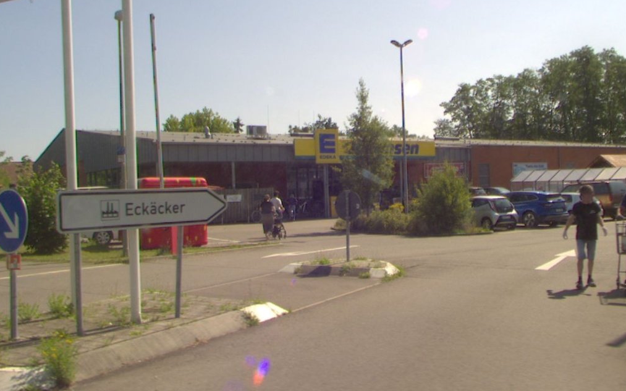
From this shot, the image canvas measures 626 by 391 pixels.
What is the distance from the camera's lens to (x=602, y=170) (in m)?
34.6

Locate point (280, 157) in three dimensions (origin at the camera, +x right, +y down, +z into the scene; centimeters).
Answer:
(-197, -229, 3748)

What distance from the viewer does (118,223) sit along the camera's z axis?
633 cm

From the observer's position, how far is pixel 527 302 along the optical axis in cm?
850

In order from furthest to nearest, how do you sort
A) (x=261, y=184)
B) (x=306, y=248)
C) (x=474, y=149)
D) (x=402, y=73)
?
1. (x=474, y=149)
2. (x=261, y=184)
3. (x=402, y=73)
4. (x=306, y=248)

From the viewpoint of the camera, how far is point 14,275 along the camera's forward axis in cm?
1196

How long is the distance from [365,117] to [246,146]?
982 centimetres

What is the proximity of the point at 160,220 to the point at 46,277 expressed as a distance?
244 inches

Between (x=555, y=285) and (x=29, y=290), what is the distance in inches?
342

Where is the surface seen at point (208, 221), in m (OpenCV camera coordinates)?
(-1.21, 0.29, 7.14)

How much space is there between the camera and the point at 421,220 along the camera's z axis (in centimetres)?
2519

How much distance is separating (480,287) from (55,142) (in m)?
55.7

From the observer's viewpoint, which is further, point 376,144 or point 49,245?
point 376,144

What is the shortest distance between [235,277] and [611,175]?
29124 millimetres

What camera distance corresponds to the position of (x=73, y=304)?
8.67 meters

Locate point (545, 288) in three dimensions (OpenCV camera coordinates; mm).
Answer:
(3840, 1467, 9853)

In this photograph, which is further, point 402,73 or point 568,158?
point 568,158

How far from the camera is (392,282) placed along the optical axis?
1047 centimetres

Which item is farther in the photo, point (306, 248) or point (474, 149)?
point (474, 149)

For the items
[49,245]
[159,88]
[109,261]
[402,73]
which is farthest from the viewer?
[402,73]

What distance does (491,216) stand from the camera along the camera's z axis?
83.1ft

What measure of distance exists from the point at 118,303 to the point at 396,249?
1090 cm

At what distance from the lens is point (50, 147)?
2369 inches
